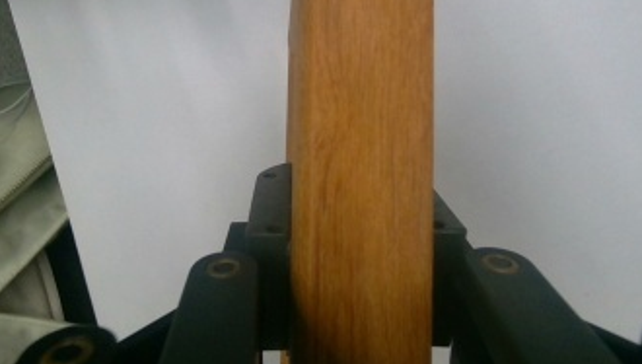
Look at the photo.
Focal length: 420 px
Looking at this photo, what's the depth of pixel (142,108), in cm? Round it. 25 centimetres, roughly.
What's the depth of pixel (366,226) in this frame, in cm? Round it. Roughly 7 centimetres from the viewpoint.
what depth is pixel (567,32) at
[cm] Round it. That's 23 centimetres.
